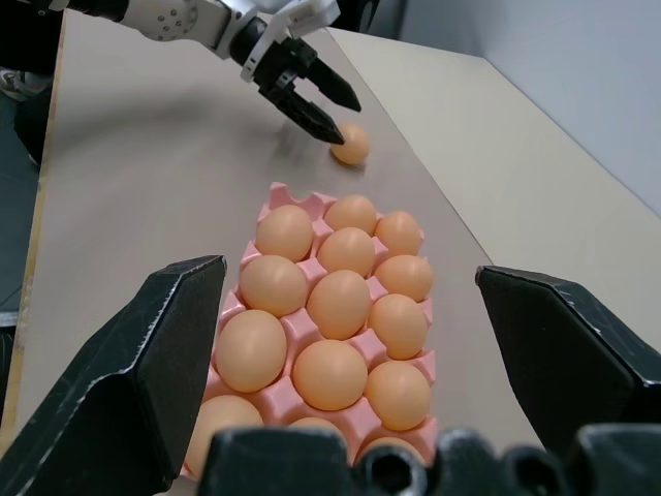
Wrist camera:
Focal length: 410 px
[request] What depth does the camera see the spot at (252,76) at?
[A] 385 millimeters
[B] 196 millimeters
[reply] A
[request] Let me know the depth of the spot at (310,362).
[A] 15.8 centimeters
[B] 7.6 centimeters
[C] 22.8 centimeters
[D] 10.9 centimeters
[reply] C
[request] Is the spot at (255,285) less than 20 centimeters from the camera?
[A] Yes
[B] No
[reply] B
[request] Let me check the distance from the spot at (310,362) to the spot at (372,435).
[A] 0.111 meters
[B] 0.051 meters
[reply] B
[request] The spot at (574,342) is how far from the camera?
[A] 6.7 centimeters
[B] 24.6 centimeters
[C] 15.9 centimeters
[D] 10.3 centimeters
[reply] A
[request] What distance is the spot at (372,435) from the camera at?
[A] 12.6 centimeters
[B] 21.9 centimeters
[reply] B
